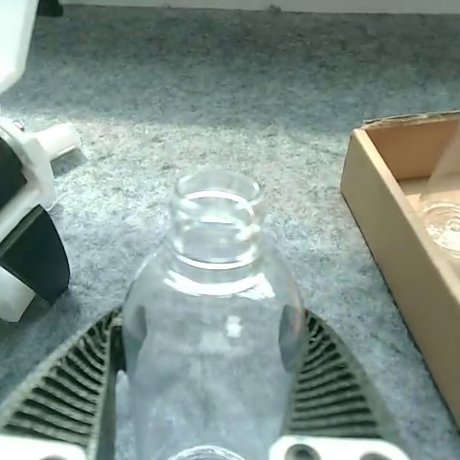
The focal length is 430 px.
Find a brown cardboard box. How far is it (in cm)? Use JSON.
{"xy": [394, 152], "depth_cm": 23.0}
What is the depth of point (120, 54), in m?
0.346
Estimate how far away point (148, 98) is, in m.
0.308
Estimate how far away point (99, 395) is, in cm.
9.2
